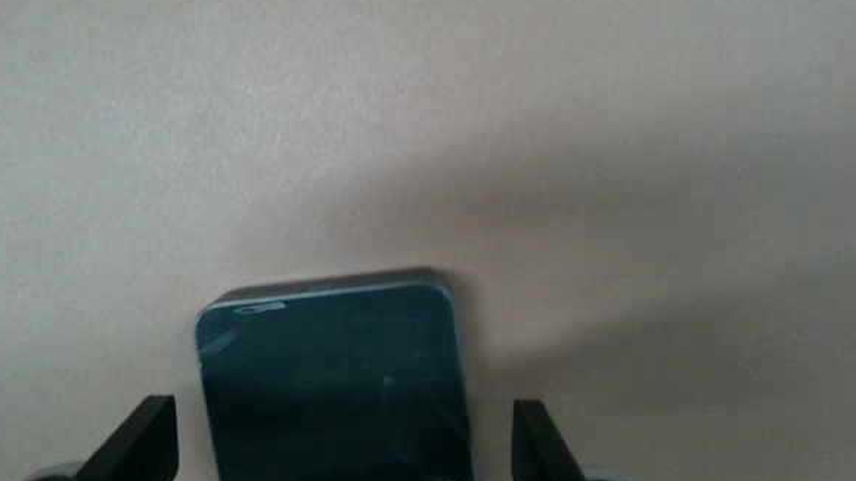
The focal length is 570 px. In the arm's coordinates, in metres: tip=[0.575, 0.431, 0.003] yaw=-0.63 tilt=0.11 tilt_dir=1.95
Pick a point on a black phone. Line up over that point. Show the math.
Black phone: at (341, 416)
Going straight down, the gripper lands at: (349, 413)
Error right in the image ≈ -0.001 m
Error up in the image ≈ 0.000 m
Image right, in the arm's axes = (cos(yaw), sin(yaw)) = (cos(-0.63), sin(-0.63)) = (0.808, -0.589)
Image up, in the arm's axes = (-sin(yaw), cos(yaw)) = (0.589, 0.808)
Move = error right × image right + error up × image up = -0.001 × (0.808, -0.589) + 0.000 × (0.589, 0.808) = (-0.001, 0.001) m
Goal = tip + move = (0.575, 0.431) + (-0.001, 0.001) = (0.574, 0.432) m
Distance to move = √((-0.001)² + 0.001²) = 0.001 m
Lined up to begin with (within 0.02 m)? 0.001 < 0.02, so yes
